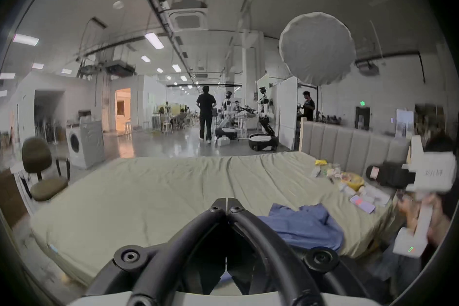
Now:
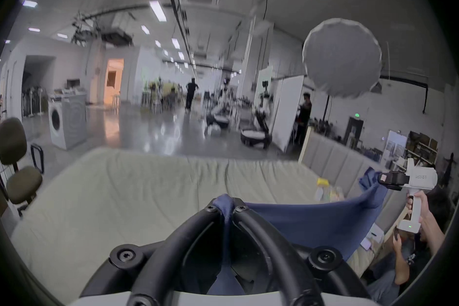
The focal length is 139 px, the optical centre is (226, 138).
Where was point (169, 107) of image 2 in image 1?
[179, 128]
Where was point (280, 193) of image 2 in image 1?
[277, 173]
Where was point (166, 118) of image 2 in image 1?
[178, 137]
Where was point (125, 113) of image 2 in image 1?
[138, 137]
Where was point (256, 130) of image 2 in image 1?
[263, 135]
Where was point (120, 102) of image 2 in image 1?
[132, 128]
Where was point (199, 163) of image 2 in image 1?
[205, 159]
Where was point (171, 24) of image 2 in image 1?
[169, 51]
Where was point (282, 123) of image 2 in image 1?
[286, 123]
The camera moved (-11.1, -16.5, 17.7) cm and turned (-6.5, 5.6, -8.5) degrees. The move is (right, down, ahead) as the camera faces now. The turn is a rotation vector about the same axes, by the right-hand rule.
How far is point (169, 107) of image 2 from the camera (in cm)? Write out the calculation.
Same point in image 1: (179, 128)
Lens distortion: small
Corrected for the turn = (179, 128) rotated by (6.5, -5.6, 8.5) degrees = (166, 103)
Parallax in y = 103 - 107 = -4 px, too small to triangulate
Depth by eye ≈ 604.6 cm
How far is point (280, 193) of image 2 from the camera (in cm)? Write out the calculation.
Same point in image 1: (277, 173)
Lens distortion: too large to triangulate
Depth by eye ≈ 81.3 cm
